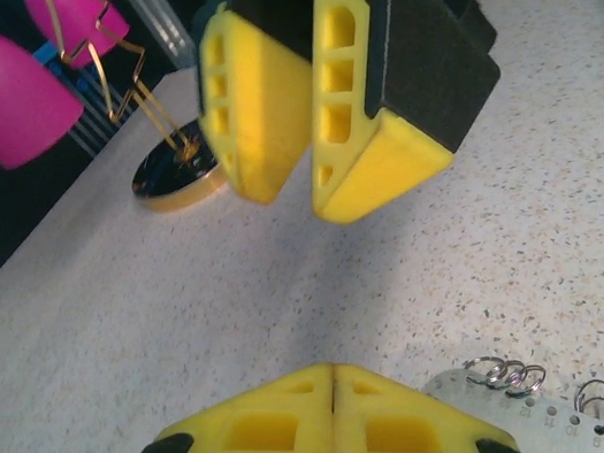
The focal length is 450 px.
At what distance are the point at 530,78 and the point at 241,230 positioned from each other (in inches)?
11.63

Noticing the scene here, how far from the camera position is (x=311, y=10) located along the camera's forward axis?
6.52 inches

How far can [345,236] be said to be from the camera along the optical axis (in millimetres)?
358

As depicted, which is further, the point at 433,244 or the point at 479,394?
the point at 433,244

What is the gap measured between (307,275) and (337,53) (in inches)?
9.88

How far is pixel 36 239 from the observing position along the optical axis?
613mm

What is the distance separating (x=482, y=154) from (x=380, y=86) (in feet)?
0.915

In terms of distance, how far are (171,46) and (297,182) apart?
555 mm

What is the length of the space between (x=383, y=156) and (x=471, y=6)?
0.179ft

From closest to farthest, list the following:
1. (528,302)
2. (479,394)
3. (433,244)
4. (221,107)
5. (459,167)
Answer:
(221,107), (479,394), (528,302), (433,244), (459,167)

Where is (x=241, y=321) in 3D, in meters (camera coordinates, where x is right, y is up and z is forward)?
(-0.046, -0.073, 0.348)

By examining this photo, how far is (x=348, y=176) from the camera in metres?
0.115

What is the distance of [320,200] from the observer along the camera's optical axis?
124 mm

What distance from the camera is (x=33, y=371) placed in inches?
16.58

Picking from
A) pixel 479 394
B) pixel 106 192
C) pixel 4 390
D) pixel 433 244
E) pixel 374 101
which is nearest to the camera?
pixel 374 101

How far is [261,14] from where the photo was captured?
0.152 meters

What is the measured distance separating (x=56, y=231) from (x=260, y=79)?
0.543 m

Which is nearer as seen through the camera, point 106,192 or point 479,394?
point 479,394

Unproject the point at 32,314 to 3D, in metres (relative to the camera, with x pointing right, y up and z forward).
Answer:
(-0.286, -0.094, 0.490)

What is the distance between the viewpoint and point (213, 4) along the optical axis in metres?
0.154

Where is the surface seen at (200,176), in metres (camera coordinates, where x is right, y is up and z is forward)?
(-0.108, 0.054, 0.488)

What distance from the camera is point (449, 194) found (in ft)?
1.106

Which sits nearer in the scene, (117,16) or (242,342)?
(242,342)
